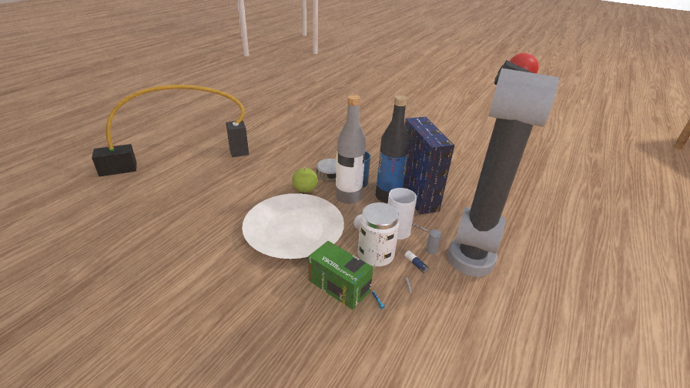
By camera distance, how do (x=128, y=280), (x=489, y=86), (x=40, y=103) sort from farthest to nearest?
(x=489, y=86)
(x=40, y=103)
(x=128, y=280)

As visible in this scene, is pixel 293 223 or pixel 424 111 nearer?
pixel 293 223

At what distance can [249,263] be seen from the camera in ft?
3.051

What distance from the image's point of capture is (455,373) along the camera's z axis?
2.393 ft

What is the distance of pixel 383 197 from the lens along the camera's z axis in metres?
1.136

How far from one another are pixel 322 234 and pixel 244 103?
879 mm

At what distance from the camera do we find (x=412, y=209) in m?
0.972

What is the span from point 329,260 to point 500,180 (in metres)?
0.377

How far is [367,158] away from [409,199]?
0.773ft

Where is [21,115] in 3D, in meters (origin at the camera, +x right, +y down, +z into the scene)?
(-1.199, -0.290, 1.491)

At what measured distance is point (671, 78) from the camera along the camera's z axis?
7.069 ft

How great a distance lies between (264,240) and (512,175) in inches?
22.88

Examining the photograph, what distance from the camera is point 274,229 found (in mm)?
1026

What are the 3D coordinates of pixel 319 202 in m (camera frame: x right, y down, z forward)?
(-0.071, 0.024, 1.099)

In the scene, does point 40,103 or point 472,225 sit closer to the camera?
point 472,225

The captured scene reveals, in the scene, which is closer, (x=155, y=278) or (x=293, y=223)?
(x=155, y=278)

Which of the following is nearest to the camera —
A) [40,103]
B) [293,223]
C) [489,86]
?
[293,223]

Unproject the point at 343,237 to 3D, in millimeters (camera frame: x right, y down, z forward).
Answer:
(-3, 110, 1016)

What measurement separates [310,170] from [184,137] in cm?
54.9

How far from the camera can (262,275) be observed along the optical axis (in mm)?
901

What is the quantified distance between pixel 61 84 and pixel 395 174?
5.195ft

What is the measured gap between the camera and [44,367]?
70.8 cm

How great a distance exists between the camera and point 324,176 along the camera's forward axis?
3.961ft
